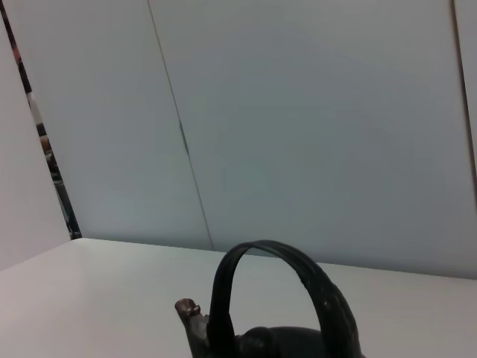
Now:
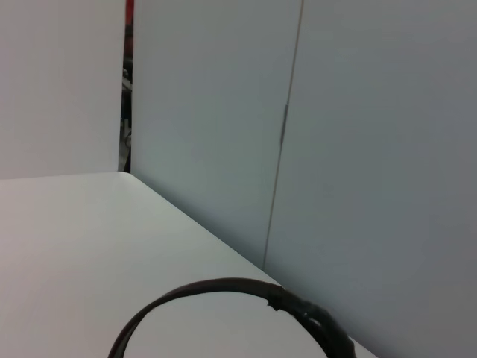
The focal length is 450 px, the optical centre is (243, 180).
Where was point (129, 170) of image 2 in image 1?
[80, 236]
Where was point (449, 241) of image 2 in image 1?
[310, 162]
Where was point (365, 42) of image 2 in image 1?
[210, 61]
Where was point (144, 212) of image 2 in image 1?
[107, 255]
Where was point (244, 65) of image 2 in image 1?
[138, 110]
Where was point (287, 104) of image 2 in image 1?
[179, 123]
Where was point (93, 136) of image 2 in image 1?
[39, 218]
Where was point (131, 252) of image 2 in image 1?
[107, 280]
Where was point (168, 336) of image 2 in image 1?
[156, 309]
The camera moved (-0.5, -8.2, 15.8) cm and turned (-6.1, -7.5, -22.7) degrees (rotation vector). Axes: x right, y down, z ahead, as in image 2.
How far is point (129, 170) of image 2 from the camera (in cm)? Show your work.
In image 1: (80, 236)
Lens distortion: small
Without the rotation = (80, 236) rotated by (6.1, 7.5, 22.7) degrees = (143, 135)
Parallax in y = 135 - 170 = -35 px
Pixels from centre = 135 - 180 = -45 px
Depth = (focal length × move down - pixels from centre × move ahead) / parallax = (450 × (-8.2) - (-45) × 15.8) / (-35) = (-3690 - (-711)) / (-35) = -2979 / (-35) = 85.1 cm
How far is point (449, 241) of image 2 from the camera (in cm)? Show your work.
In image 1: (310, 162)
Lens distortion: small
Without the rotation = (310, 162) rotated by (6.1, 7.5, 22.7) degrees = (382, 154)
Parallax in y = 154 - 241 = -87 px
Pixels from centre = 154 - 180 = -26 px
Depth = (focal length × move down - pixels from centre × move ahead) / parallax = (450 × (-8.2) - (-26) × 15.8) / (-87) = (-3690 - (-410.8)) / (-87) = -3279.2 / (-87) = 37.7 cm
